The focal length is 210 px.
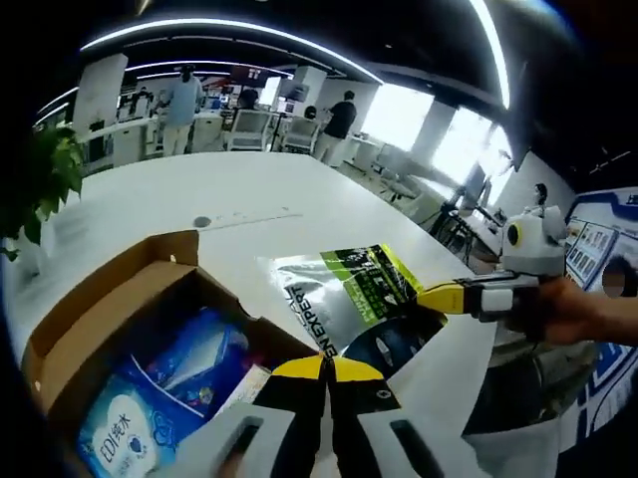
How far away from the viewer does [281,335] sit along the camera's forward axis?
0.558ft

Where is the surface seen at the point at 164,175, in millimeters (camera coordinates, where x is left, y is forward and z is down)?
(527, 484, -270)

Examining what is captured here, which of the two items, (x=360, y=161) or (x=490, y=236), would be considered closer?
(x=490, y=236)

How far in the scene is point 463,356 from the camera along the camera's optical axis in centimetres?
31.4

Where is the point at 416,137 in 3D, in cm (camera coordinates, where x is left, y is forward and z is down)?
(-187.1, 366.3, -260.2)

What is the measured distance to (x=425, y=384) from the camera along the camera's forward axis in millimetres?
253

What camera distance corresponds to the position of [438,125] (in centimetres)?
327.1

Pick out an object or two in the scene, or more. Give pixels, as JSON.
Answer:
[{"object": "open shoe box", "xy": [120, 289]}]

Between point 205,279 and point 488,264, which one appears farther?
point 488,264

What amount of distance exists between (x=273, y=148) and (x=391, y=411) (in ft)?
12.096

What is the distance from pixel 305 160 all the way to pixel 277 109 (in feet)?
8.726

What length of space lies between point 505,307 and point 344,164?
15.285ft

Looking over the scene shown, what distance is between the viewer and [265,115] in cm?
192.1

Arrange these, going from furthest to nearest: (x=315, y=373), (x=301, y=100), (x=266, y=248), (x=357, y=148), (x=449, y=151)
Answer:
(x=357, y=148), (x=449, y=151), (x=301, y=100), (x=266, y=248), (x=315, y=373)

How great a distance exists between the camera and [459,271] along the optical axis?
58.1cm

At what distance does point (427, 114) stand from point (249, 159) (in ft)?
14.490

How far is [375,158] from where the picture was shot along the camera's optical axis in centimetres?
395.9

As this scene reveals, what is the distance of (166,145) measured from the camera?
5.340 feet
